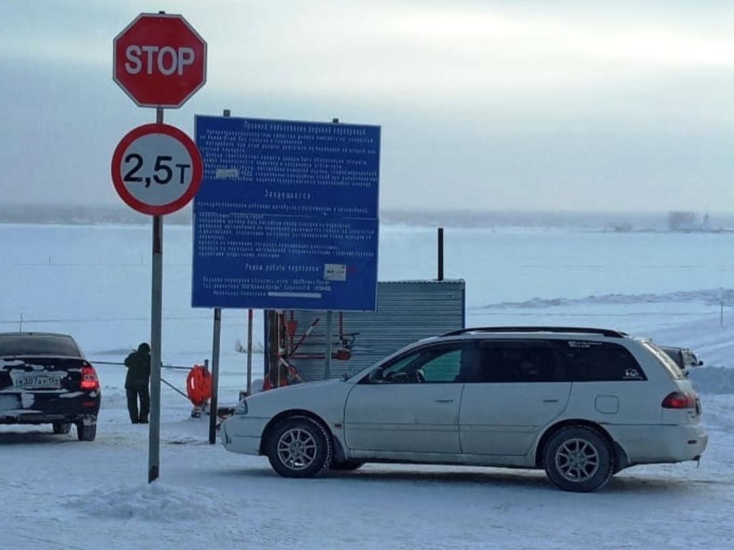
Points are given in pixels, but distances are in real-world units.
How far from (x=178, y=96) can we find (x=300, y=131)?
6.42m

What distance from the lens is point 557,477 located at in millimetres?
11947

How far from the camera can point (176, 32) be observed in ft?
35.6

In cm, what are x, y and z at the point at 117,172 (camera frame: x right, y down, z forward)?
(-189, -78, 992)

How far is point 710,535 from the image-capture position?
960 centimetres

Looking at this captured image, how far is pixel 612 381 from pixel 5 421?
7621mm

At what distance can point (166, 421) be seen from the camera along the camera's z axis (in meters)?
20.5

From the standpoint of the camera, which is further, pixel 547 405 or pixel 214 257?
pixel 214 257

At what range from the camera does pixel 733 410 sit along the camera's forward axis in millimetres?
20661

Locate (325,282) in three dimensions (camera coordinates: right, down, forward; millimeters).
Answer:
(-538, 103, 17015)

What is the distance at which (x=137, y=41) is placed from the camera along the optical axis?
10764 millimetres

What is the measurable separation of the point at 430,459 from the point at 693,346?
24859mm

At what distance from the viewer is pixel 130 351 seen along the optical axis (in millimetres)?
37745

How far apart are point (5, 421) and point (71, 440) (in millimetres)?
1402

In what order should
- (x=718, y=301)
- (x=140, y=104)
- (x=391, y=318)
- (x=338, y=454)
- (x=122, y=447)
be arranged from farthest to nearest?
1. (x=718, y=301)
2. (x=391, y=318)
3. (x=122, y=447)
4. (x=338, y=454)
5. (x=140, y=104)

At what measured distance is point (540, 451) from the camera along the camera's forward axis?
12.1 m

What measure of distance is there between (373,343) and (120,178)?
13302 mm

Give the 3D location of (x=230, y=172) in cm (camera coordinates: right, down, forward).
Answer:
(-174, -130, 1659)

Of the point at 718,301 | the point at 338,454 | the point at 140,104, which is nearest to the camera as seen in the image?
the point at 140,104

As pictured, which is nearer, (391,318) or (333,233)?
(333,233)

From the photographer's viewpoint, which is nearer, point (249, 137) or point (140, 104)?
point (140, 104)

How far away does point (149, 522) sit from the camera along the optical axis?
9522 mm

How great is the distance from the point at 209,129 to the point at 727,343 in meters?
23.1
